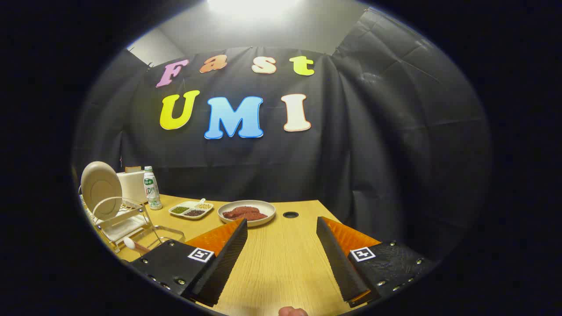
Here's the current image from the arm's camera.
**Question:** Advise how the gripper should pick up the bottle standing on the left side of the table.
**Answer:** Close the jaws gently around the sides of its body and lift it straight up, keeping it upright.

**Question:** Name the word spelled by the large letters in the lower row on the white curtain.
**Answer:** The lower row spells "UMI", but the curtain behind it is black, not white.

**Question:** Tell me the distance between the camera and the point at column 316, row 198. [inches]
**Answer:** 31.0 inches.

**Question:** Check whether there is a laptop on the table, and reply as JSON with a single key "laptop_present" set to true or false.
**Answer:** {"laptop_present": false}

